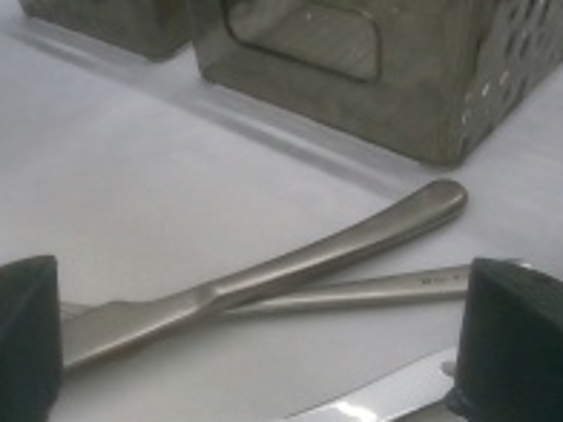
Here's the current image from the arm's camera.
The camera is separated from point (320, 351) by 8.2 in.
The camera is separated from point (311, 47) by 10.7 in.
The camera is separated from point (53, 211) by 10.7 in.
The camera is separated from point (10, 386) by 2.8 in.
